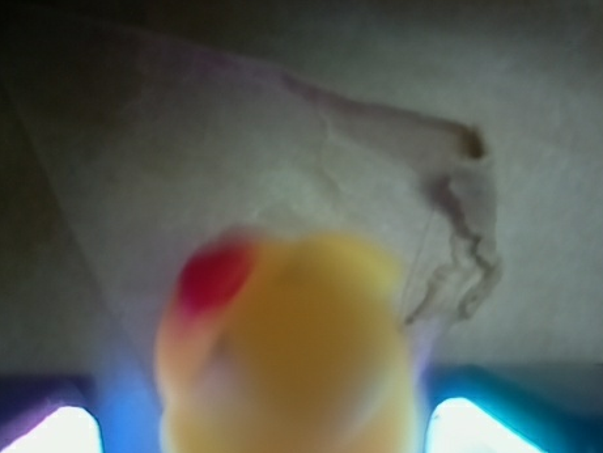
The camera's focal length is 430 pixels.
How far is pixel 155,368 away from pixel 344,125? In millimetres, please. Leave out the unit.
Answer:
46
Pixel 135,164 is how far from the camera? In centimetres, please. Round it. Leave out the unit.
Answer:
7
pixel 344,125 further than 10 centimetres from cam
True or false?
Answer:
False.
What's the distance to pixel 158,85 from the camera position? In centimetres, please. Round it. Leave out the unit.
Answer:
7
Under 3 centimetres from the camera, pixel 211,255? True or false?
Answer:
False.
